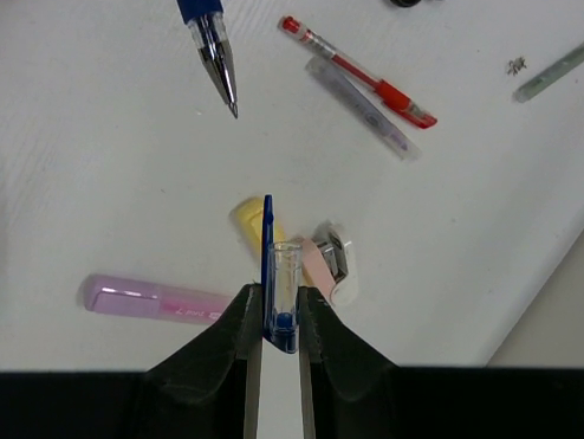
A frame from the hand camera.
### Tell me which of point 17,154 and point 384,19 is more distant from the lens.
Point 384,19

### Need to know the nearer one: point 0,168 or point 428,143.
Point 0,168

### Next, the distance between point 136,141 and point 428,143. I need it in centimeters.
22.8 cm

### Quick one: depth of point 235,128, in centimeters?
29.4 cm

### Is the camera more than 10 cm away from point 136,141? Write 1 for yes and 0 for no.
1

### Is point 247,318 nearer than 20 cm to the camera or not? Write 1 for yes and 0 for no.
1

